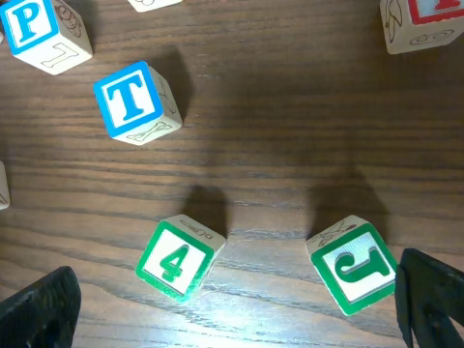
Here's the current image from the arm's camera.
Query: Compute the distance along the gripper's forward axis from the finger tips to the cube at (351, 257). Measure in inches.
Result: 1.3in along the approach axis.
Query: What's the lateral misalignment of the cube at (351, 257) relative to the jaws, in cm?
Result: I'd say 5.1cm to the right.
